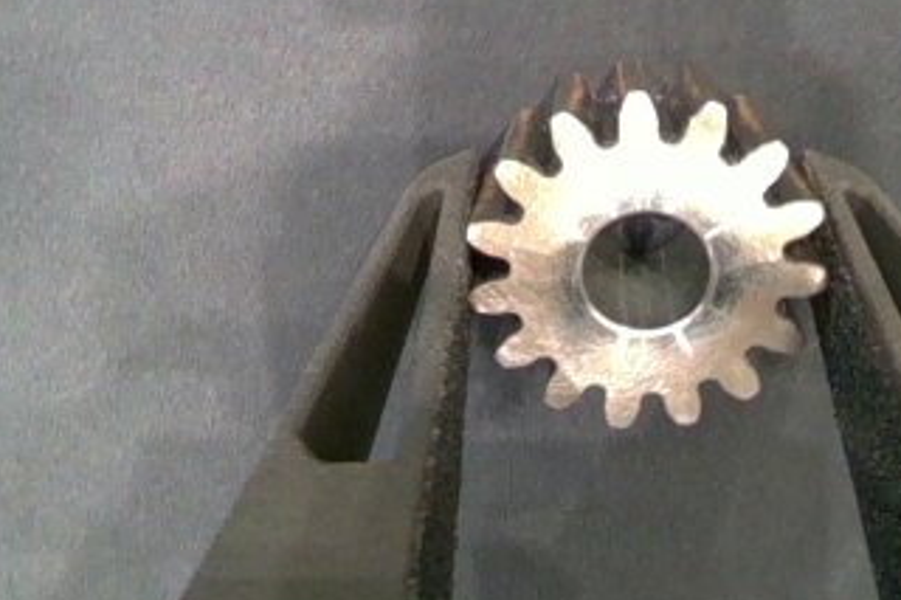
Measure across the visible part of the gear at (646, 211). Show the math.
Real span ≈ 3.7 cm
Edge pixels: (646, 91), (646, 395)
Apparent span = 395 - 91 = 304 px
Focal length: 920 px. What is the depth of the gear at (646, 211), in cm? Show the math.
Depth = focal length · real span / apparent span = 920 · 3.7 / 304 = 11.2 cm
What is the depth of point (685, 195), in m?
0.103
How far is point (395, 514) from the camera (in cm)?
7.2
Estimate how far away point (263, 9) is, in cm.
12.1
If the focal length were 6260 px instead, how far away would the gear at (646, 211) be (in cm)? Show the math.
Depth = focal length · real span / apparent span = 6260 · 3.7 / 304 = 76.2 cm
